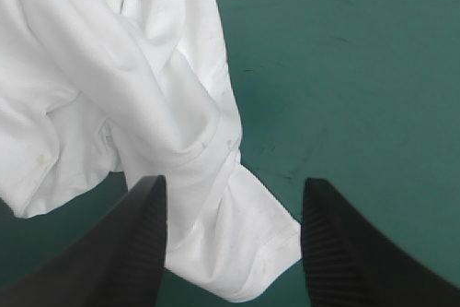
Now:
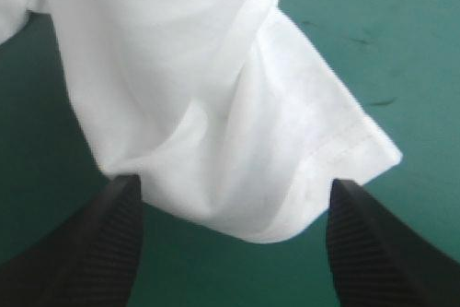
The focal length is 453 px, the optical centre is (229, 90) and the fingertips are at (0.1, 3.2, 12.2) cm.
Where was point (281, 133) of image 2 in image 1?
[245, 232]
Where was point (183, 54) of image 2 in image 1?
[192, 199]
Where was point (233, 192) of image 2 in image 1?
[220, 267]
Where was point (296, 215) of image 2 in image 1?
[258, 282]
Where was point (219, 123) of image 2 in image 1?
[210, 229]
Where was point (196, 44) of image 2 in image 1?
[197, 194]
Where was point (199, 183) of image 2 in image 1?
[201, 263]
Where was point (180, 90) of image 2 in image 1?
[190, 215]
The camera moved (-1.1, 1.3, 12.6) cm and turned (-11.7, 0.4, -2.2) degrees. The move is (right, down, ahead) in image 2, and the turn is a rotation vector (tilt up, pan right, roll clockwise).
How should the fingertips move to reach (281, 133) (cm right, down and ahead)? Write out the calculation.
Same point in image 1: (245, 232)
Lens distortion: small
With the camera's turn undone = (245, 232) rotated by (11.7, -0.4, 2.2) degrees = (238, 136)
Parallax in x = 238 - 281 = -43 px
Pixels from centre = 238 - 229 = 9 px
Depth = (focal length * move right - pixels from centre * move ahead) / parallax = (453 * (-1.1) - 9 * 12.6) / (-43) = (-498.3 - 113.4) / (-43) = -611.7 / (-43) = 14.2 cm
Right of the camera = (x - centre x) * depth / focal length = (281 - 229) * 14.2 / 453 = 1.6 cm
Down from the camera = (y - centre y) * depth / focal length = (133 - 90) * 14.2 / 453 = 1.3 cm
From the fingertips = (right, down, depth) - fingertips = (1.6, 1.3, 14.2) - (0.1, 3.2, 12.2) = (1.5, -1.9, 2.0) cm
Would closing now pinch that exact spot? no
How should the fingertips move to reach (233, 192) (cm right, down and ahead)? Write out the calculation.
Same point in image 1: (220, 267)
Lens distortion: small, but the parallax is too slight for a reliable depth
Depth ~ 13.6 cm
Right of the camera = (x - centre x) * depth / focal length = (233 - 229) * 13.6 / 453 = 0.1 cm
Down from the camera = (y - centre y) * depth / focal length = (192 - 90) * 13.6 / 453 = 3.1 cm
From the fingertips = (right, down, depth) - fingertips = (0.1, 3.1, 13.6) - (0.1, 3.2, 12.2) = (0.0, -0.1, 1.4) cm
Would closing now pinch that exact spot? maybe
